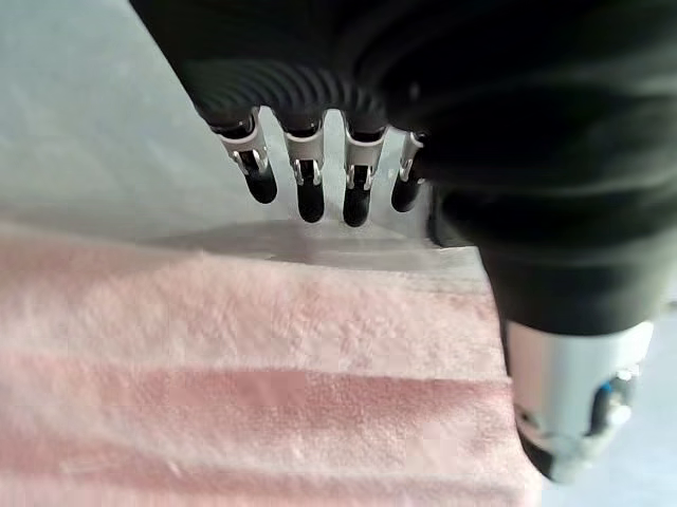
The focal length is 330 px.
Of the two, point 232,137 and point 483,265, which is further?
point 232,137

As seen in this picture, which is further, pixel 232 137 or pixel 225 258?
pixel 225 258

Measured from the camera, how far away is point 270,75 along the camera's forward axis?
7.6 cm

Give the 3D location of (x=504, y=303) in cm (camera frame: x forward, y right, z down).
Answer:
(8.0, 3.8, 0.8)

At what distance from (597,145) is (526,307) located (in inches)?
1.39

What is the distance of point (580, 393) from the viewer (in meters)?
0.079

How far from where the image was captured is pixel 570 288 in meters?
0.061

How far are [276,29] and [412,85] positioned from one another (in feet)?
0.093

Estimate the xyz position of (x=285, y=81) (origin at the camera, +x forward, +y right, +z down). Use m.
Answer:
(0.078, -0.014, -0.045)

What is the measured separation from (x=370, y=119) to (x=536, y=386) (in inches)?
3.40

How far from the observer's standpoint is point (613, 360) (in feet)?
0.237

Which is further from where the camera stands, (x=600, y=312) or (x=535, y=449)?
(x=535, y=449)

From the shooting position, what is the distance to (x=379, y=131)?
116 millimetres

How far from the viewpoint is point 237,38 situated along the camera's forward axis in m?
0.067

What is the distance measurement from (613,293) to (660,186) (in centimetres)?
1.9

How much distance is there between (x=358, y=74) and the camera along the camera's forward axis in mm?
69

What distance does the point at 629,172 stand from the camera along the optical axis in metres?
0.050
